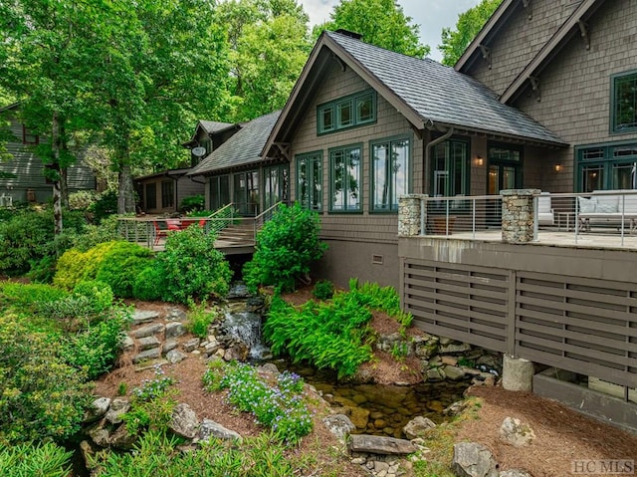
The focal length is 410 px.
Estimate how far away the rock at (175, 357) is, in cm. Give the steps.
Edges: (168, 361), (182, 351)
Real span ≈ 34.3 cm
Span in the image = √((182 - 168)² + (361 - 351)²) = 17 px
Depth = focal length × real span / span in the image = 410 × 34.3 / 17 = 827.2 cm
